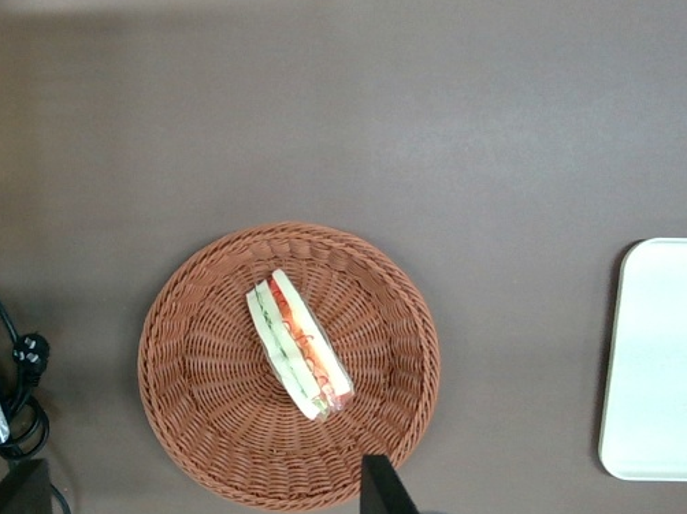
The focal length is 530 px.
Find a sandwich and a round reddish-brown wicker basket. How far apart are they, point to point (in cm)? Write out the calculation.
Sandwich: at (299, 346), depth ≈ 47.0 cm
Round reddish-brown wicker basket: at (203, 403), depth ≈ 56.7 cm
Offset in the image plane ≈ 12.2 cm
Depth offset = 56.7 − 47.0 = 9.7 cm
Distance = √(offset in the image plane² + depth offset²) = √(12.2² + 9.7²) = 15.6 cm
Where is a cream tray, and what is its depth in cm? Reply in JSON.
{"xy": [660, 362], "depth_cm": 56.1}
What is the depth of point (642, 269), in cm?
54.5
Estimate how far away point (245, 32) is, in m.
0.52
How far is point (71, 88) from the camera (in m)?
0.53
